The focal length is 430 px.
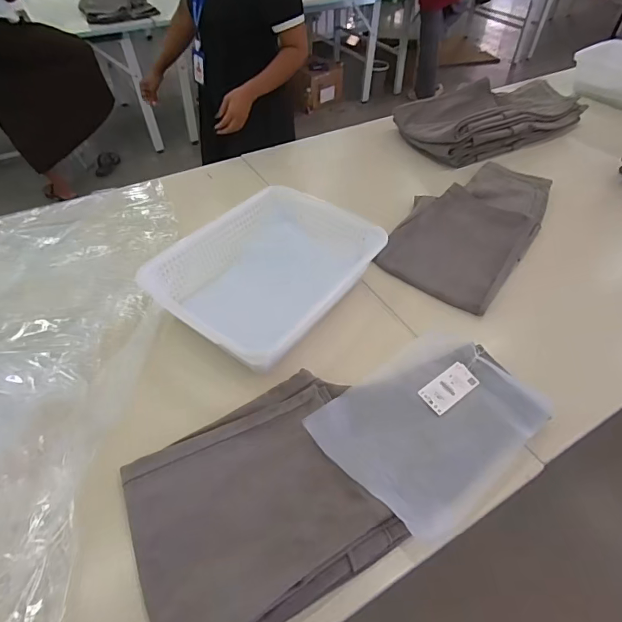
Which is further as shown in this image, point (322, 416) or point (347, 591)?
point (322, 416)

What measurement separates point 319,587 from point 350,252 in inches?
24.10

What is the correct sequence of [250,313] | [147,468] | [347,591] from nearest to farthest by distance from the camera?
1. [347,591]
2. [147,468]
3. [250,313]

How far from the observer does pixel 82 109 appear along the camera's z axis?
1.999m

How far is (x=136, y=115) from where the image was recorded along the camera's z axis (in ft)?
8.176

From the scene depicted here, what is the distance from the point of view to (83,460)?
2.219 ft

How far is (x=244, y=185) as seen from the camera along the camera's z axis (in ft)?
4.173

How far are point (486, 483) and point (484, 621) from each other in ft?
4.782

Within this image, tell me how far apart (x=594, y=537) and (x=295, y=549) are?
1.495 m

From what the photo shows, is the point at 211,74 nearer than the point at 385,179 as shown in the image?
Yes

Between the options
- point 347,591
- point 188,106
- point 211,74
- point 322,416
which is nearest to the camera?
point 347,591

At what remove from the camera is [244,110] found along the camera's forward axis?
123.9 centimetres

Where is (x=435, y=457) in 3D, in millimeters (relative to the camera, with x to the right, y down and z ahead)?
(199, 233, 683)

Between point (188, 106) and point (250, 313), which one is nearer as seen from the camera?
point (250, 313)

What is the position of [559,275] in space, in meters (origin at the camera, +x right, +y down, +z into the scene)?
(1.006, -0.145, 1.734)

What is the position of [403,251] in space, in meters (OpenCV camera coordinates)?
(0.217, -0.139, 1.001)

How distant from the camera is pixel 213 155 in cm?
148.5

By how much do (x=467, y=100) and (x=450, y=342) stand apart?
90.8 cm

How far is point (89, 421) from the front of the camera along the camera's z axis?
0.712 meters

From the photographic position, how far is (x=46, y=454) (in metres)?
0.678

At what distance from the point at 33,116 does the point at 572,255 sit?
2.293 meters

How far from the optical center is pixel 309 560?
566 mm

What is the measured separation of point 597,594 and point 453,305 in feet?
4.503
